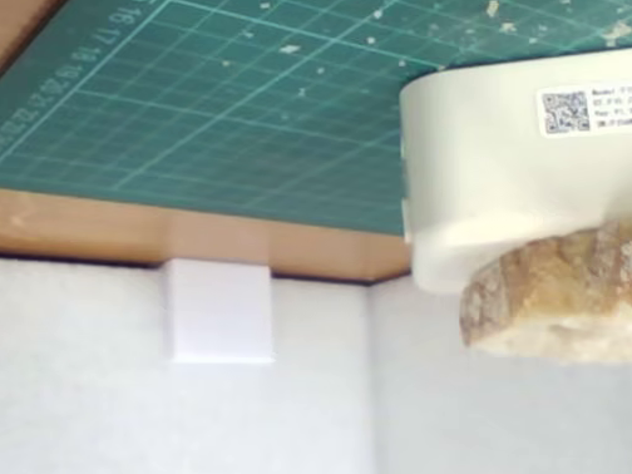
Tell me the distance from the viewpoint to point <42, 335>. Use a full sentence. -> From the viewpoint of this photo, point <42, 335> is 55.3 centimeters away.
Tell me the distance from the viewpoint to point <77, 414>. Use a full sentence. -> From the viewpoint of this photo, point <77, 414> is 55.5 centimeters away.
Tell me the distance from the viewpoint to point <430, 218>. Use a full sentence. -> From the viewpoint of this photo, point <430, 218> is 32.0 centimeters away.
Tell me the distance from the viewpoint to point <231, 11>. Use a full sentence. -> From the viewpoint of this photo, point <231, 11> is 27.4 centimeters away.
Tell me the distance from the viewpoint to point <616, 295>. Use a full sentence. -> From the viewpoint of this photo, point <616, 295> is 28.8 centimeters away.
Tell me the distance from the viewpoint to point <68, 326>. Use a full sentence. -> From the viewpoint of this photo, point <68, 326> is 56.3 centimeters away.
